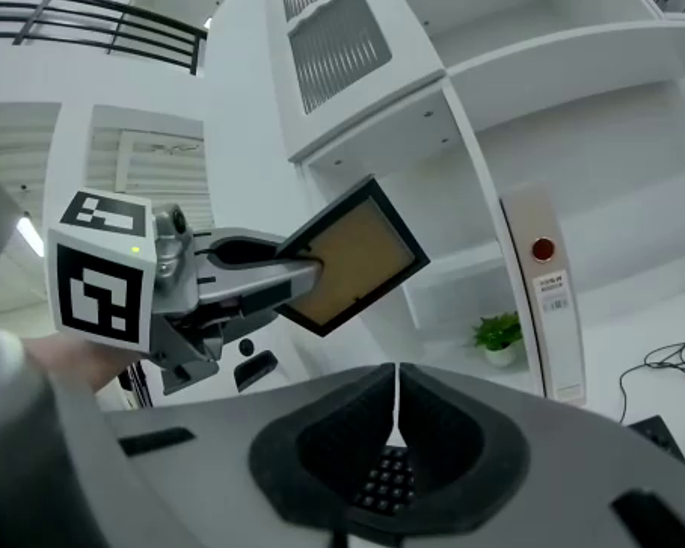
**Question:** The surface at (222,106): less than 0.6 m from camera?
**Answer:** no

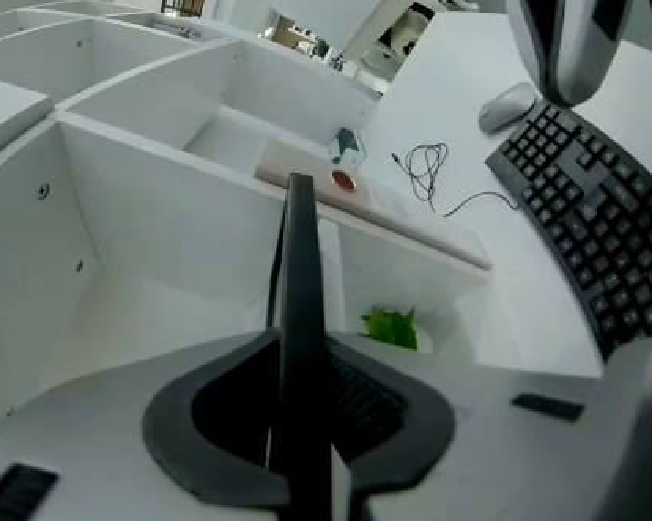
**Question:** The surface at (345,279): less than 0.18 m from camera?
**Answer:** no

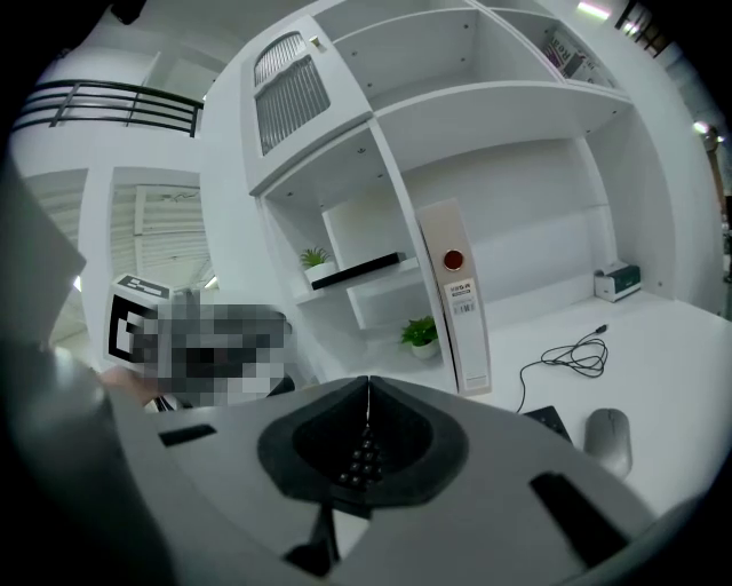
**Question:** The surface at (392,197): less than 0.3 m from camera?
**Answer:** no

